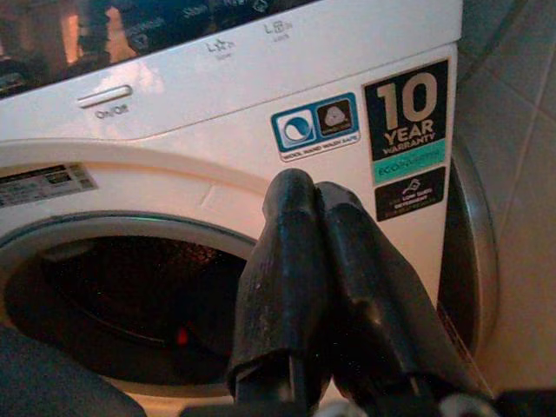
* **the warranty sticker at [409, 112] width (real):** 4.8 centimetres.
